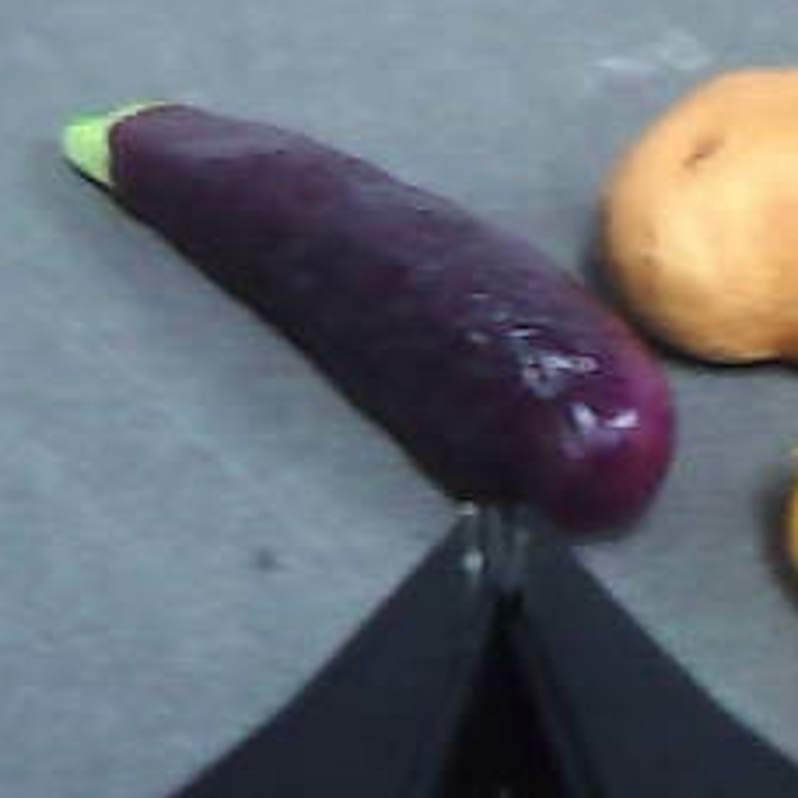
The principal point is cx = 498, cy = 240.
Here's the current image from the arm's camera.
Q1. Using a camera-centered coordinate system with x right, y up, z backward, where is the dark purple glossy eggplant, in m?
A1. (-0.020, -0.011, -0.289)

